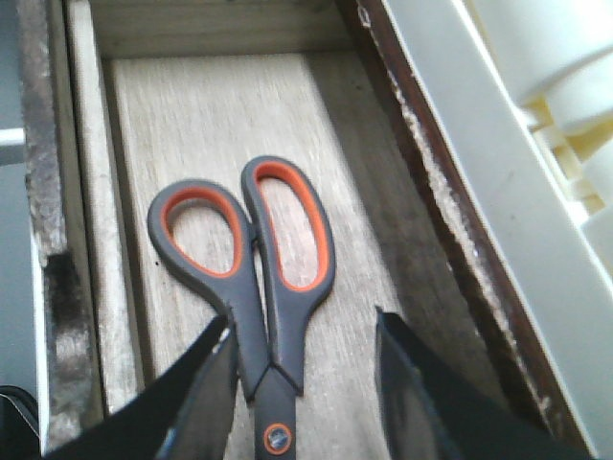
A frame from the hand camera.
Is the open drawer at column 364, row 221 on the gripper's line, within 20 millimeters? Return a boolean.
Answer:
false
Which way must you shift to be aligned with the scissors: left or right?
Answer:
left
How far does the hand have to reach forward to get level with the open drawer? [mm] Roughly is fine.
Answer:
~119 millimeters
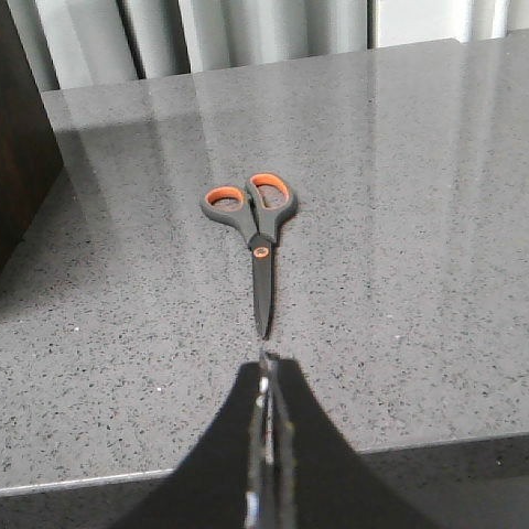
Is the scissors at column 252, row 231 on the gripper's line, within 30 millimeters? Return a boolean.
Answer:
false
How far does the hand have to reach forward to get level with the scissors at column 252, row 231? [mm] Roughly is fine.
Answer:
~288 millimeters
